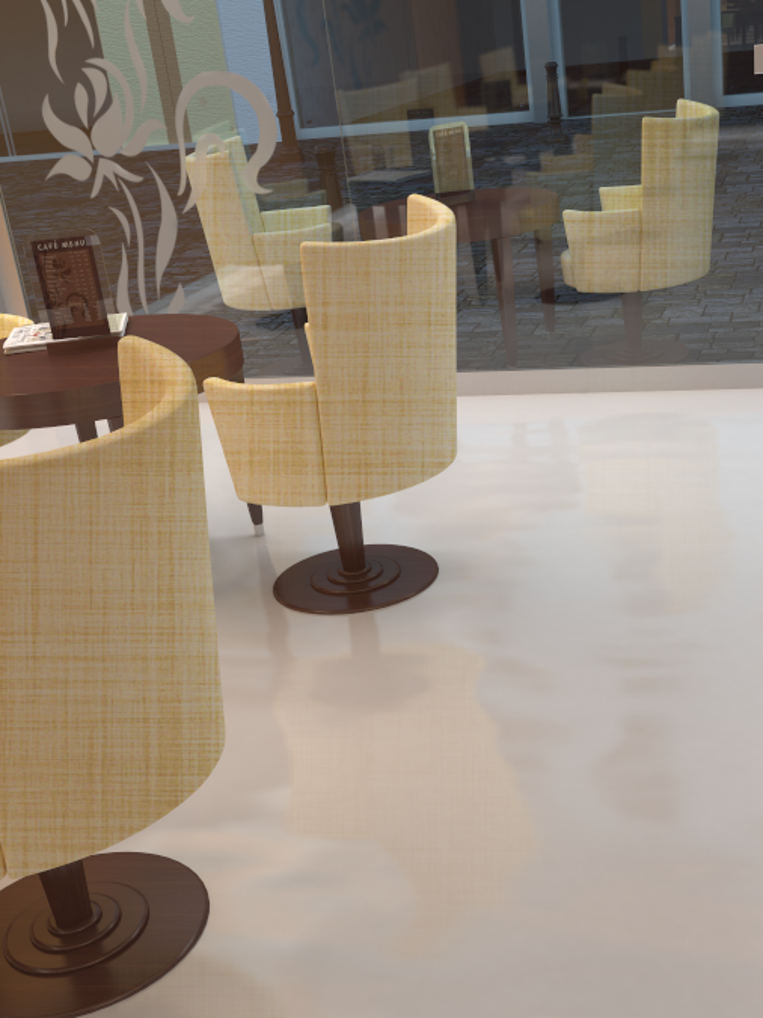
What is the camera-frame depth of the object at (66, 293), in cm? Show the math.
Opposite edges: (63, 236), (79, 340)
Physical size across the line of sight ≈ 29.6 cm
Size in pixels = √((79 - 63)² + (340 - 236)²) = 105 px
Focal length ≈ 1340 px
Depth = focal length · physical size / size in pixels = 1340 · 29.6 / 105 = 377.8 cm
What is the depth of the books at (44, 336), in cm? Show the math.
Opposite edges: (4, 342), (126, 325)
Physical size across the line of sight ≈ 36.9 cm
Size in pixels = √((126 - 4)² + (342 - 325)²) = 123 px
Depth = focal length · physical size / size in pixels = 1340 · 36.9 / 123 = 402.0 cm
